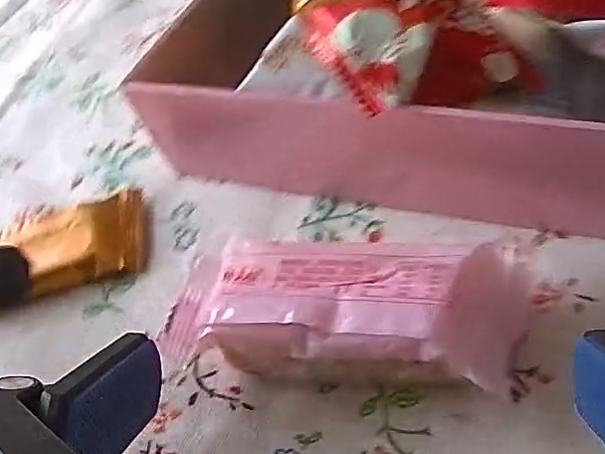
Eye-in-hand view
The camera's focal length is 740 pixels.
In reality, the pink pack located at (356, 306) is 3.7 cm wide.
